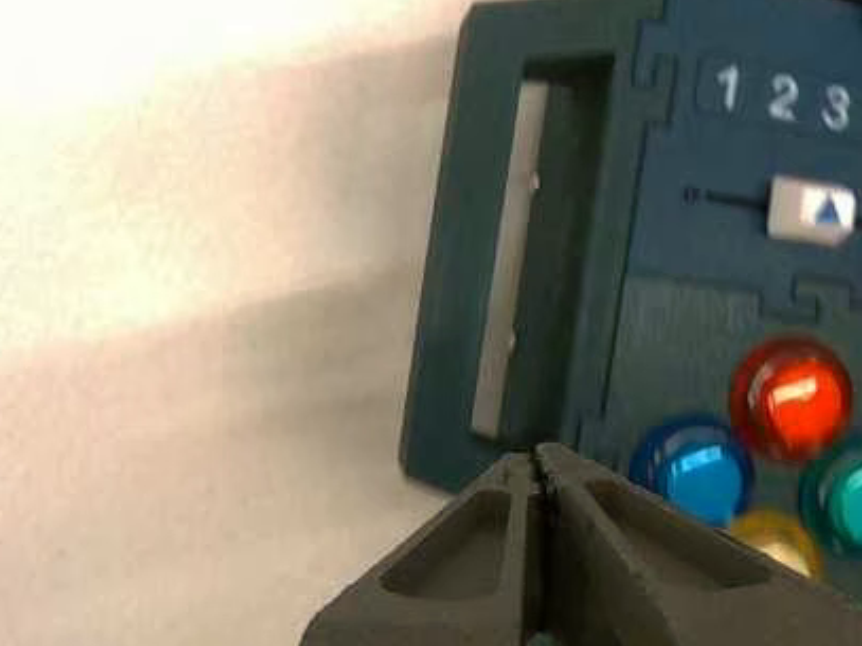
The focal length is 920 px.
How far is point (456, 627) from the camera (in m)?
0.08
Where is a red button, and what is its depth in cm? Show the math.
Pixel: (791, 382)
Edges: (791, 337), (791, 460)
Apparent size = 460 - 337 = 123 px
True size ≈ 3.1 cm
Depth = focal length × true size / apparent size = 920 × 3.1 / 123 = 23.2 cm
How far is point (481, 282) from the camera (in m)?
0.23
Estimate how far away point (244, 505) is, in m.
0.30
